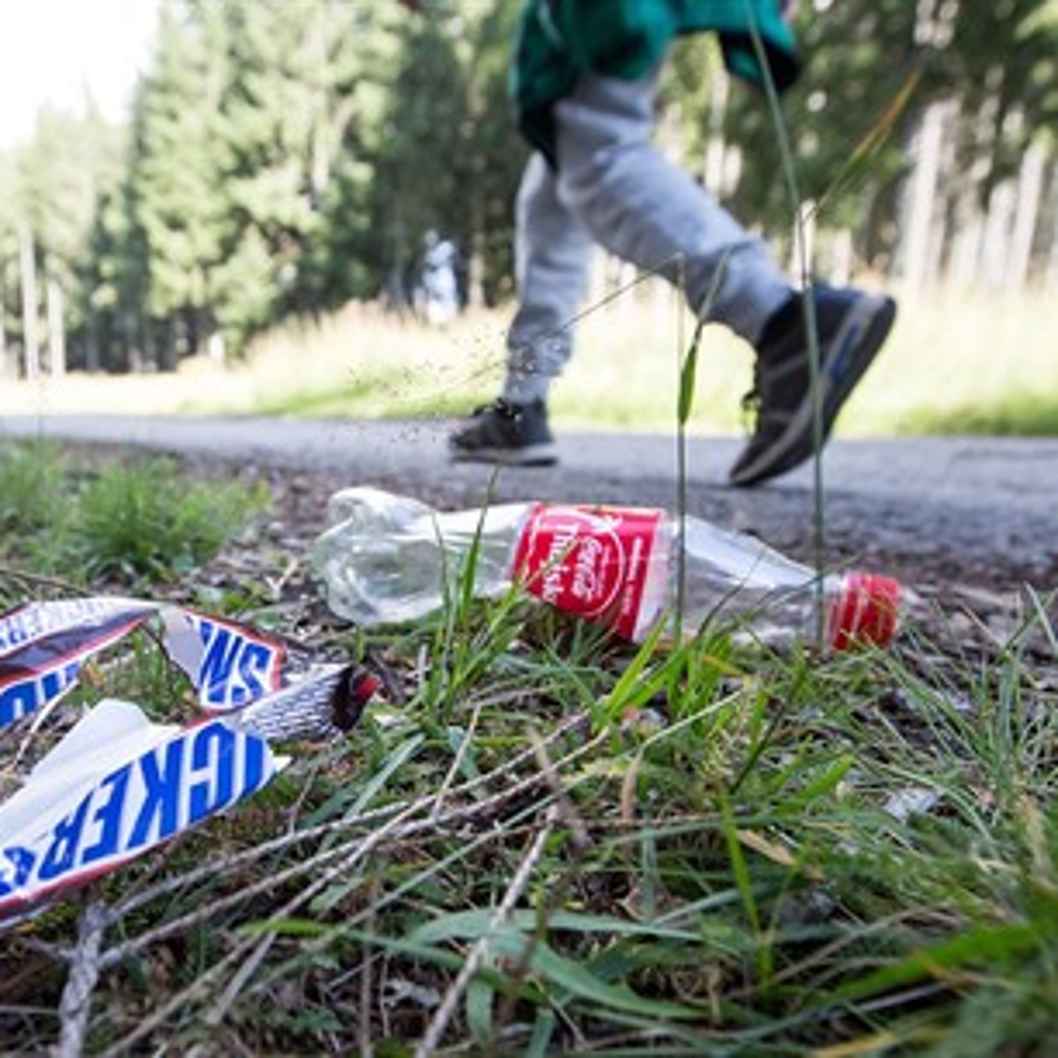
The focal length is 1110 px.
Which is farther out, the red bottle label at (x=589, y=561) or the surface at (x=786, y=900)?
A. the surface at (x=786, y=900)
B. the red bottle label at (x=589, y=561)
B.

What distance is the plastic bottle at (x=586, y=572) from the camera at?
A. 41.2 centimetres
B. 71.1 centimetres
A.

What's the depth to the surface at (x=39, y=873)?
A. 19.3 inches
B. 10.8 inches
B.

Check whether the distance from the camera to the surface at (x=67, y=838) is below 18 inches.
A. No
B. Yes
B.

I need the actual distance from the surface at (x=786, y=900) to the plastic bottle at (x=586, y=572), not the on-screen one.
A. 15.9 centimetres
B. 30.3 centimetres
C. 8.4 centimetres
A.

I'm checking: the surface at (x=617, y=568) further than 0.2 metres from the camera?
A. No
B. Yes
B.

